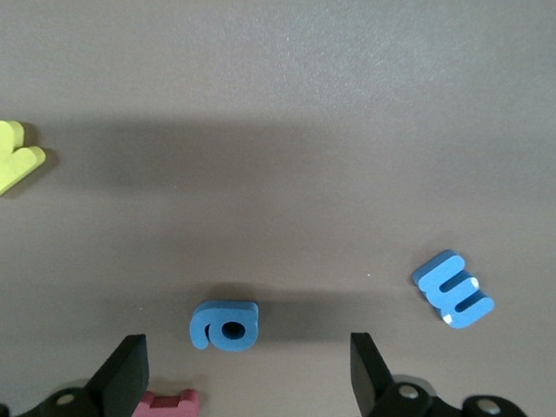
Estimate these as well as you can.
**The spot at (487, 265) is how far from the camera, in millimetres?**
183 mm

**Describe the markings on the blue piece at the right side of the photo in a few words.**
small white spots

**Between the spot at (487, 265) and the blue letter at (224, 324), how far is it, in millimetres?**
131 mm

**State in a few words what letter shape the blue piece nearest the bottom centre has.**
like a lowercase letter a

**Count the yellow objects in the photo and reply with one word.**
One

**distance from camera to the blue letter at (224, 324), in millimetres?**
186 mm

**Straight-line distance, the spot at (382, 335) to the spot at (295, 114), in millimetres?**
118 mm

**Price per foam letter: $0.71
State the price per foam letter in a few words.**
$0.71

